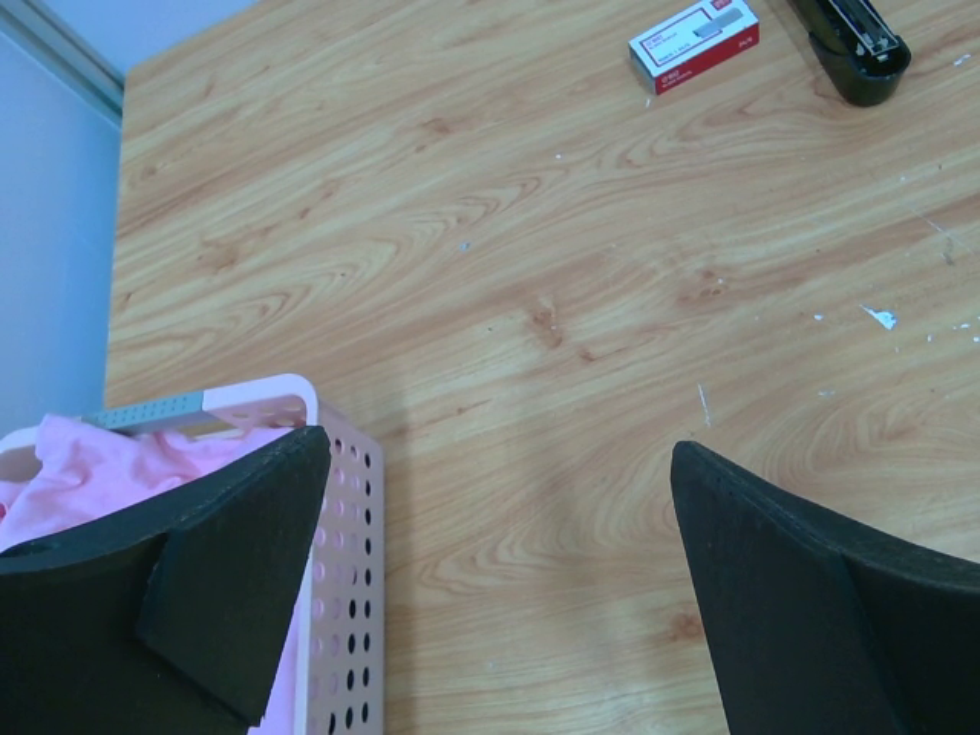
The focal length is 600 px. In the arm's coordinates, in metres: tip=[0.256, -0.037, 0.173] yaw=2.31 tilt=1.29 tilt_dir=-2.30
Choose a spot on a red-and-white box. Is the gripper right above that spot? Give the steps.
Red-and-white box: pixel (706, 34)
Where the gripper would land: (605, 537)
Error right in the image ≈ 0.079 m
Error up in the image ≈ 0.290 m
Image right, in the arm's axes = (cos(yaw), sin(yaw)) = (cos(2.31), sin(2.31)) = (-0.674, 0.739)
Image up, in the arm's axes = (-sin(yaw), cos(yaw)) = (-0.739, -0.674)
Move = error right × image right + error up × image up = 0.079 × (-0.674, 0.739) + 0.290 × (-0.739, -0.674) = (-0.268, -0.137) m
Target = tip + move = (0.256, -0.037) + (-0.268, -0.137) = (-0.012, -0.174) m
Length of the move = √((-0.268)² + (-0.137)²) = 0.301 m
Lined up (within 0.02 m)? 0.301 ≥ 0.02, so no
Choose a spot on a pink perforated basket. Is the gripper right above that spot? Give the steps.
Pink perforated basket: pixel (339, 619)
Where the gripper would land: (605, 537)
Error right in the image ≈ -0.109 m
Error up in the image ≈ -0.040 m
Image right, in the arm's axes = (cos(yaw), sin(yaw)) = (cos(2.31), sin(2.31)) = (-0.674, 0.739)
Image up, in the arm's axes = (-sin(yaw), cos(yaw)) = (-0.739, -0.674)
Move = error right × image right + error up × image up = -0.109 × (-0.674, 0.739) + (-0.040) × (-0.739, -0.674) = (0.103, -0.054) m
Target = tip + move = (0.256, -0.037) + (0.103, -0.054) = (0.359, -0.091) m
Length of the move = √(0.103² + (-0.054)²) = 0.116 m
Lined up (within 0.02 m)? 0.116 ≥ 0.02, so no
